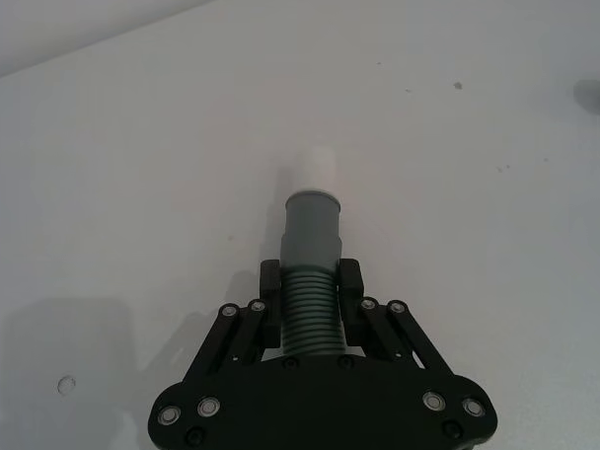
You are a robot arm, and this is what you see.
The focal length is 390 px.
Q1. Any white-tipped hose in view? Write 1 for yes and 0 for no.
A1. 1

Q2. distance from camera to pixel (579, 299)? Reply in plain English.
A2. Pixel (579, 299) lies at roughly 0.175 m from the camera.

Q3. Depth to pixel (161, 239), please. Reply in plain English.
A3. Pixel (161, 239) appears at a camera distance of 0.212 m.

